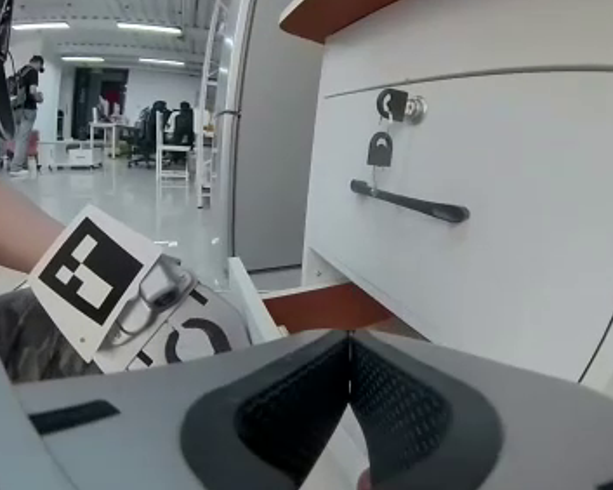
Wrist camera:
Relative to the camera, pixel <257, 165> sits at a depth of 108 centimetres.
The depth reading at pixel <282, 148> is 110 centimetres.
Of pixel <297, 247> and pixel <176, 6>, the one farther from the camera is pixel <176, 6>.
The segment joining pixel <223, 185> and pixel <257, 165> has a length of 16 centimetres.
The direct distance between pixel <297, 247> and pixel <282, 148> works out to 48 centimetres.
